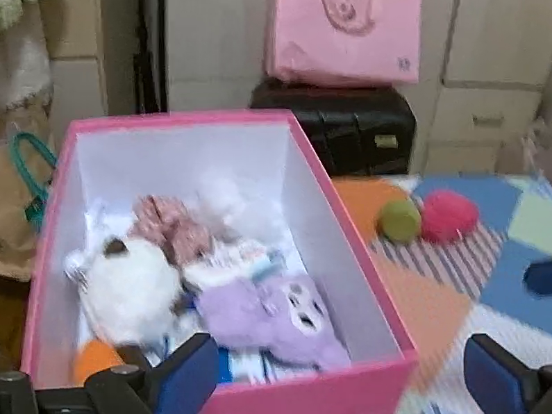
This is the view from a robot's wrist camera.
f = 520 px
The smooth olive-green soft ball at (398,221) is roughly 4 centimeters across.
From the look of it, the smooth olive-green soft ball at (398,221) is 50 centimeters from the camera.
Relative to the camera, the patterned cover at (452,292) sits at a depth of 46 centimeters.
